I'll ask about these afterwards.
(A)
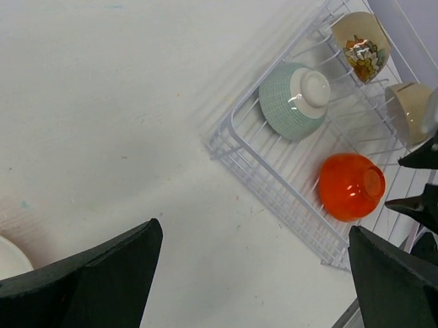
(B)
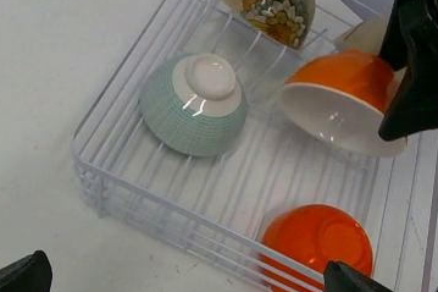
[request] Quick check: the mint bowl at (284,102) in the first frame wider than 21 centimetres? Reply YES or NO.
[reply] NO
